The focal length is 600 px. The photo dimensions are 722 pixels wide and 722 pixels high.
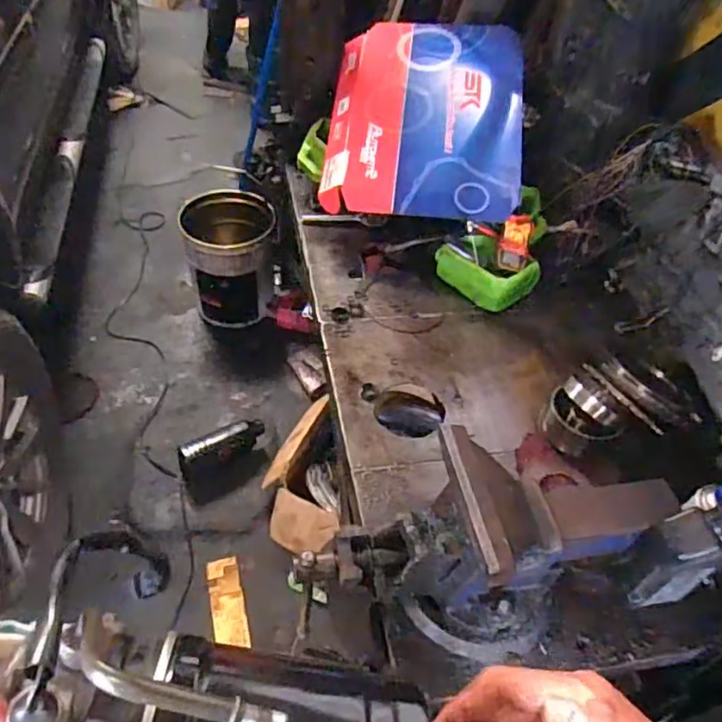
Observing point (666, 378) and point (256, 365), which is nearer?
point (666, 378)

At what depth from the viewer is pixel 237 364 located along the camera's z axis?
197.7 centimetres

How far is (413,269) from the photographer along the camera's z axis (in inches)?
56.00

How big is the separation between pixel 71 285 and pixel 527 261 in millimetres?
1479

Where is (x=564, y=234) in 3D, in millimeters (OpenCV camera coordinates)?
(504, -312, 1488)

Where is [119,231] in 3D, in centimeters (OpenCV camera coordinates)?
(-92.7, -49.7, 230.6)

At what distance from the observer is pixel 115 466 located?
163.8cm

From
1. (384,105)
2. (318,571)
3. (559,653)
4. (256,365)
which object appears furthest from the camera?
(256,365)

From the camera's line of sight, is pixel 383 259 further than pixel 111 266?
No

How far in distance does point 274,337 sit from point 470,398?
1.034m

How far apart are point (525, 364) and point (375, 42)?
94.3 centimetres

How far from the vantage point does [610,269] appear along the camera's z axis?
139.8 cm

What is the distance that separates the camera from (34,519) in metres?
1.408

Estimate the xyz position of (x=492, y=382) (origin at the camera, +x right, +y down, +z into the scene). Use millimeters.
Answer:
(264, 44, 1210)

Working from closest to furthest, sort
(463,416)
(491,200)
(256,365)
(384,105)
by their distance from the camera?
(463,416), (491,200), (384,105), (256,365)

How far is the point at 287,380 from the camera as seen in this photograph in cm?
191.5

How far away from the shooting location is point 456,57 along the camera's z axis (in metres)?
1.526

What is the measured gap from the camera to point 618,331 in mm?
1318

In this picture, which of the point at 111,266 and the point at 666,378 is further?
the point at 111,266

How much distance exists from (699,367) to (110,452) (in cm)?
145.4

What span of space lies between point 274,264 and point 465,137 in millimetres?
946

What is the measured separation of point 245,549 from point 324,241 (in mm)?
803

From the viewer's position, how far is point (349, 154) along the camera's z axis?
4.646ft
